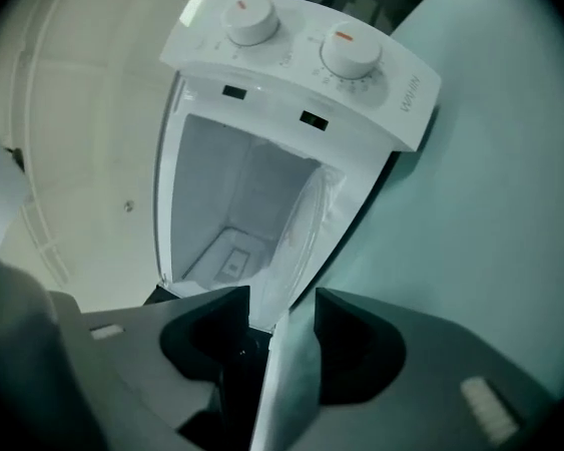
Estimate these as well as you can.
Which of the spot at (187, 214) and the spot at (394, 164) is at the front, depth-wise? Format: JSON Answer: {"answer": "spot at (394, 164)"}
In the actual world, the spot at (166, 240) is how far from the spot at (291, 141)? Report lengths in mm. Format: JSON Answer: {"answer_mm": 220}
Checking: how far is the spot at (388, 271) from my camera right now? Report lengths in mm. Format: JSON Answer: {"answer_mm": 112}
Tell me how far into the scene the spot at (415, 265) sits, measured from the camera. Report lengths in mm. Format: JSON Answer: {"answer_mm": 87}
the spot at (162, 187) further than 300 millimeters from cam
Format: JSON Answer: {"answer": false}
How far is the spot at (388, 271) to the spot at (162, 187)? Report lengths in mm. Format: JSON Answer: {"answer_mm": 260}
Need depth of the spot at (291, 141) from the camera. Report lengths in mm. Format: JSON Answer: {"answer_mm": 128}
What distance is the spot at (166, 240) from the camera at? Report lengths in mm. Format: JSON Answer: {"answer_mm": 198}
